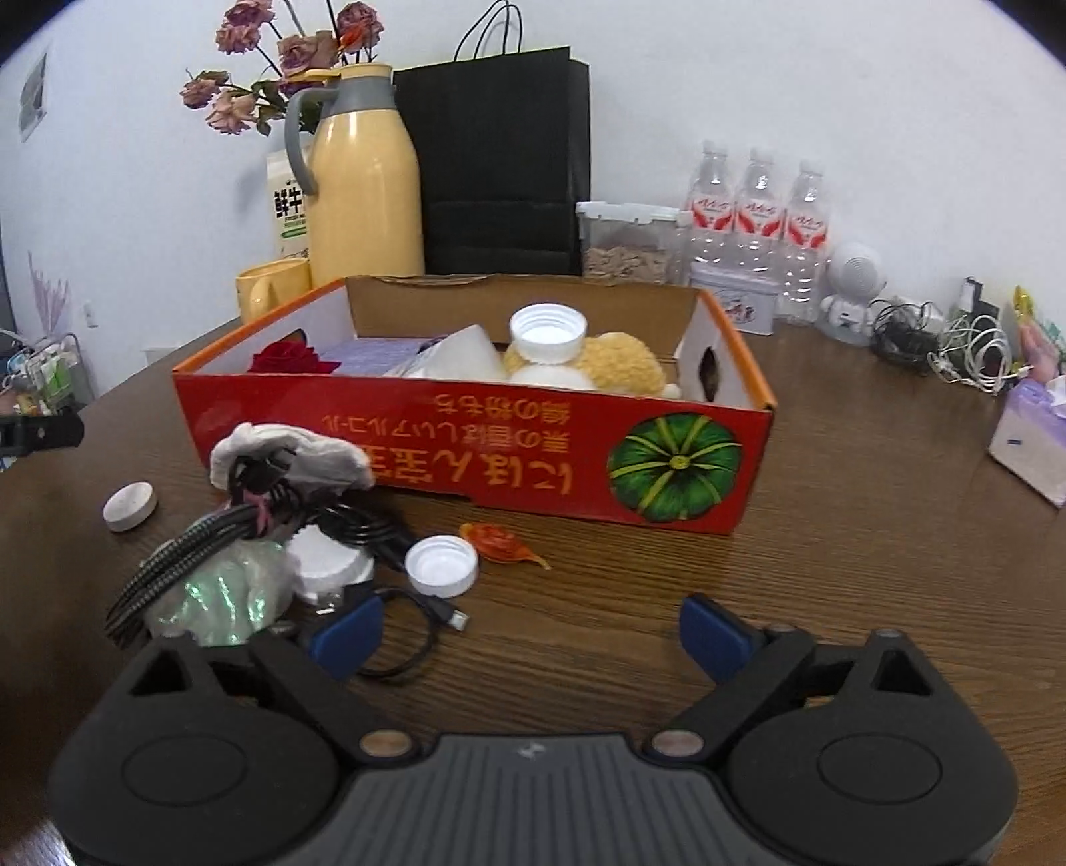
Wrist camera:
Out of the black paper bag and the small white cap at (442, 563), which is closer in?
the small white cap
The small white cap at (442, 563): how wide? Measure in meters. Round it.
0.03 meters
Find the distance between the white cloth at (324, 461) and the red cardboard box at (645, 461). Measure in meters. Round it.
0.14 meters
